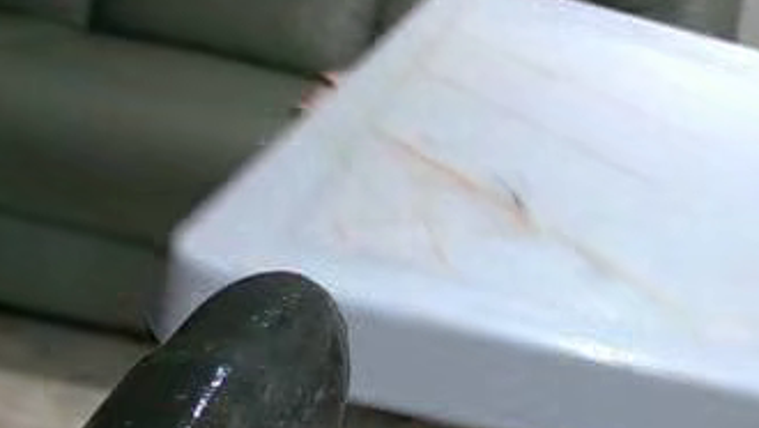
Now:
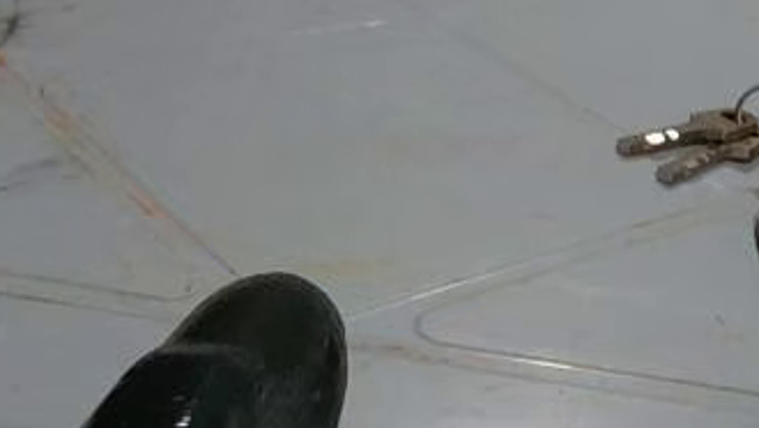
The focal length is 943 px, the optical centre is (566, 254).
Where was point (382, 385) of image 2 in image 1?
out of view
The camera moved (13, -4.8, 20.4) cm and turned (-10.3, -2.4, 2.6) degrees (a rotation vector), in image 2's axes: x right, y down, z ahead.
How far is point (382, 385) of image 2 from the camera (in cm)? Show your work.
Same point in image 1: out of view, so can't triangulate
Depth by eye ≈ 15.2 cm
